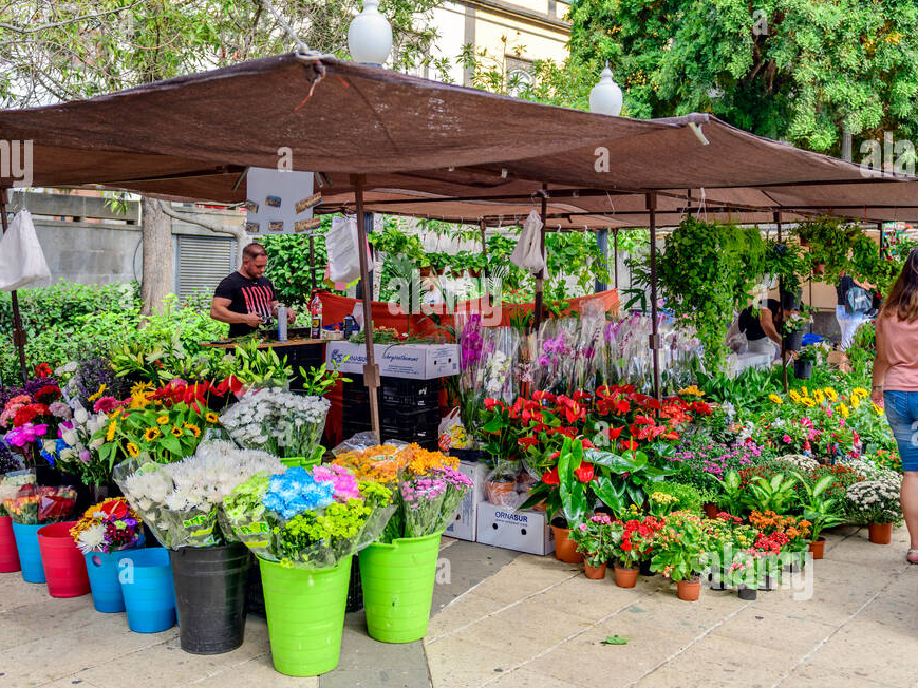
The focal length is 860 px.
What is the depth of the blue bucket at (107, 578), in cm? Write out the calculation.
Opposite edges: (103, 552), (105, 613)
Actual span ≈ 30.0 cm
Span in pixels = sqrt((105 - 103)^2 + (613 - 552)^2) = 61 px
Depth = focal length * actual span / span in pixels = 860 * 30.0 / 61 = 423.0 cm
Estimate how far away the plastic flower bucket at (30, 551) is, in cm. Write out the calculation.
Opposite edges: (27, 524), (30, 583)
Actual span ≈ 32.0 cm
Span in pixels = sqrt((30 - 27)^2 + (583 - 524)^2) = 59 px
Depth = focal length * actual span / span in pixels = 860 * 32.0 / 59 = 466.4 cm
